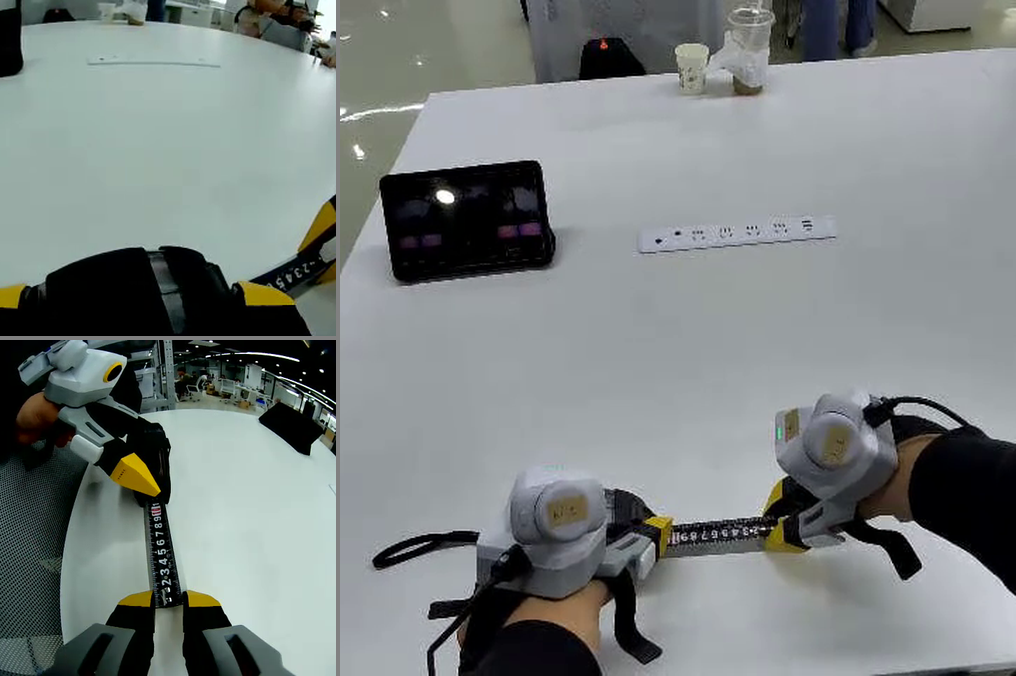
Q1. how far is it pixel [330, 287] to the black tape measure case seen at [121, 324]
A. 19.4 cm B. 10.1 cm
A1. A

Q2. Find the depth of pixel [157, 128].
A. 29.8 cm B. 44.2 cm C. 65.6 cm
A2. A

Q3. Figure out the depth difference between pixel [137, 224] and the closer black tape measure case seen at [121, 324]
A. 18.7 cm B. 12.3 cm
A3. B

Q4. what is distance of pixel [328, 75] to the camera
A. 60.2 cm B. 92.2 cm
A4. B

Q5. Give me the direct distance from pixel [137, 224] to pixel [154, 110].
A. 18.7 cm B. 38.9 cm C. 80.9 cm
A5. A

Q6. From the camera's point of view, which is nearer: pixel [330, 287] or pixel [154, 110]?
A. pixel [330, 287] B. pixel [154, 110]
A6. A

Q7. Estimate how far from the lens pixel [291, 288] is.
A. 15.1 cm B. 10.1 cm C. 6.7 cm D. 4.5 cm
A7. A

